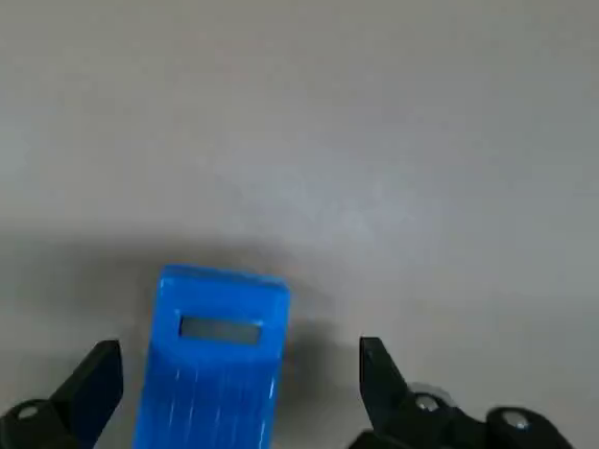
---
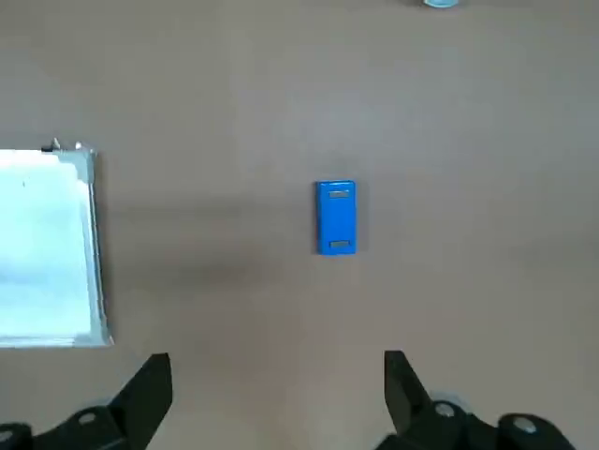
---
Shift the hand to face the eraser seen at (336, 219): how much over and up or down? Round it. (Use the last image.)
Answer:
6 cm to the right and 2 cm up.
